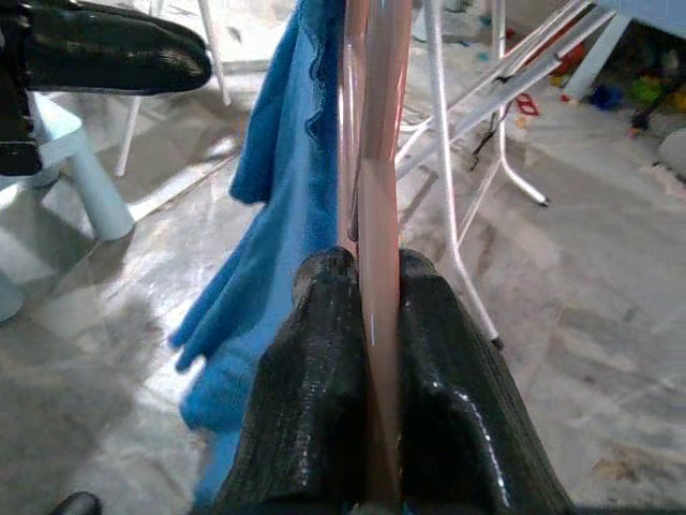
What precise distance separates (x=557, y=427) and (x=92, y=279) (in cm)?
101.0

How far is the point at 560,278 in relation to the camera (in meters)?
1.131

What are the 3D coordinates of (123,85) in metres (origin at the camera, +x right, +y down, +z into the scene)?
(-0.082, -0.062, 0.161)

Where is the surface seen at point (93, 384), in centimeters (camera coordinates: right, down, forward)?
(-46.2, 24.5, 80.0)

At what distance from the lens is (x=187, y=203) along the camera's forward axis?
1.064 m

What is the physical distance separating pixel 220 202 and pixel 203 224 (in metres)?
0.082

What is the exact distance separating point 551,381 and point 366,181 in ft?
3.330

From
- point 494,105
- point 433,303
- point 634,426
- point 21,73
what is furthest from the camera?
point 634,426

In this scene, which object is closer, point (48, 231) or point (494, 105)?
point (494, 105)

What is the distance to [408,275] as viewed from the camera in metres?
0.073

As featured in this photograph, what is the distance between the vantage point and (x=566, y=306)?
3.530 feet

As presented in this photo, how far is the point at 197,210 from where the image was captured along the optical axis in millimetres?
1056

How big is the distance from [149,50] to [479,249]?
42.45 inches

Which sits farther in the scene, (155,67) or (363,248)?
(155,67)

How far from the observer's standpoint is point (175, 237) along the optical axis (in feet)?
3.275

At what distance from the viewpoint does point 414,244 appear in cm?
111.4

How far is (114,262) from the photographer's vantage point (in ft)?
3.079

